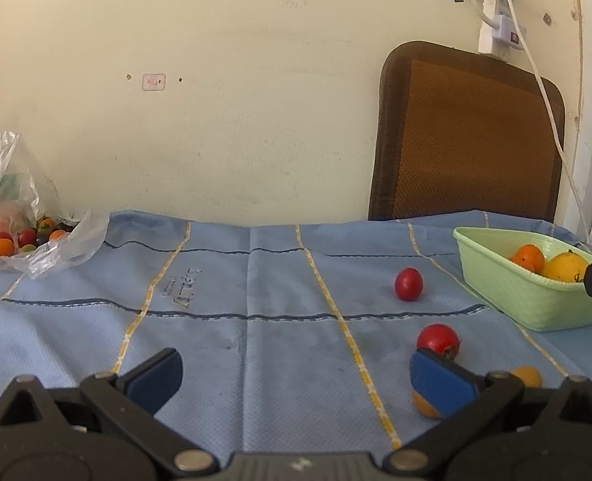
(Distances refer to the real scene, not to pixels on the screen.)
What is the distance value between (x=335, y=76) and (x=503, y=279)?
1.158 feet

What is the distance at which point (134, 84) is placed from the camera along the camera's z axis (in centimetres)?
44.8

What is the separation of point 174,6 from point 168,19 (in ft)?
0.07

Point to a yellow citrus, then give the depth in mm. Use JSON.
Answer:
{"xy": [564, 267], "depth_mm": 290}

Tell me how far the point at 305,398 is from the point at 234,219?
0.37 meters

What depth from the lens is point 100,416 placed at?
7.1 centimetres

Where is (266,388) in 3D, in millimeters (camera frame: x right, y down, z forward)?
(-17, 85, 197)

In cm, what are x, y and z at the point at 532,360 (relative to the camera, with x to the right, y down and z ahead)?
(18.1, 8.8, 22.4)

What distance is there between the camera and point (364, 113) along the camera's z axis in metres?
0.50

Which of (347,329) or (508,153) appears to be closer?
(347,329)

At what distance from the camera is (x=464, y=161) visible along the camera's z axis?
516 millimetres

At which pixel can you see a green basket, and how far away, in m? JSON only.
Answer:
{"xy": [521, 295], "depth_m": 0.266}

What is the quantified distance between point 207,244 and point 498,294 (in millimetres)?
338

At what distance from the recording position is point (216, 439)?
0.16m

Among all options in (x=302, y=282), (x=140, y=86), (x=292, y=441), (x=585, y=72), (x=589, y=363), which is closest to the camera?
(x=292, y=441)

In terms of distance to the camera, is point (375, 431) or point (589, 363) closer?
point (375, 431)

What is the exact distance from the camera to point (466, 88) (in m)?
0.47

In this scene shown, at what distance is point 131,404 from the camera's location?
0.243 feet

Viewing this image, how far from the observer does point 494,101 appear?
1.582ft
